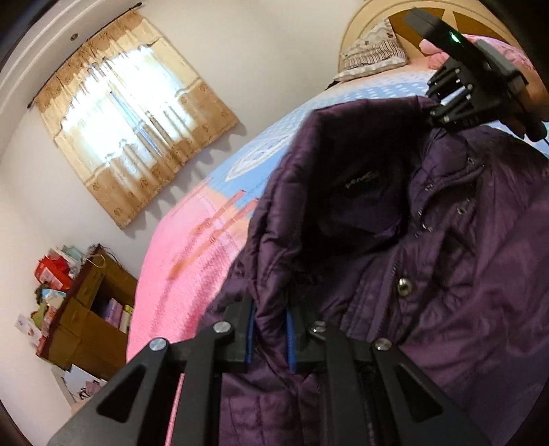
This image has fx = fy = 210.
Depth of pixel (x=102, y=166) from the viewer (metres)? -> 1.336 m
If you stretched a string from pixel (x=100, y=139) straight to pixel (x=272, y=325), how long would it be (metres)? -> 2.052 m
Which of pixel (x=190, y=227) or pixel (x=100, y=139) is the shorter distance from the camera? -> pixel (x=190, y=227)
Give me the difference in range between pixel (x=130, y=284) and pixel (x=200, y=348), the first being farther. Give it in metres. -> 1.580 m
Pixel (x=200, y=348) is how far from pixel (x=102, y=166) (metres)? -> 2.009 m
